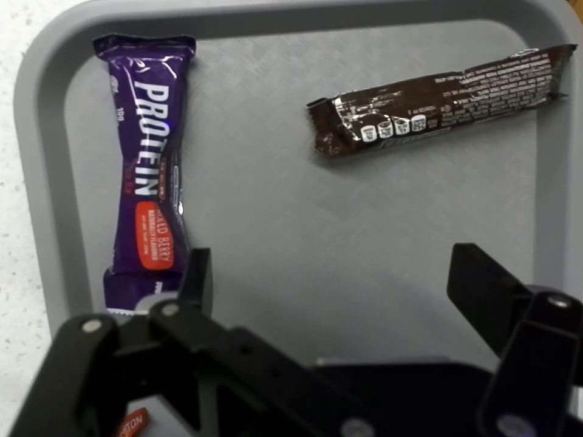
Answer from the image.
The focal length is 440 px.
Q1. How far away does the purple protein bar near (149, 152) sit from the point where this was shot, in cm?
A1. 21.5 centimetres

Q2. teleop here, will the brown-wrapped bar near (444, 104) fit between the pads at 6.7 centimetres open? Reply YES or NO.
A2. YES

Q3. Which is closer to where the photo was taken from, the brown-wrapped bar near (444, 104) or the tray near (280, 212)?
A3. the brown-wrapped bar

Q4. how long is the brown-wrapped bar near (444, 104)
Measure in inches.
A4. 5.1 inches

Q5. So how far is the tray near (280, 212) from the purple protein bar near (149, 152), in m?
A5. 0.083 metres

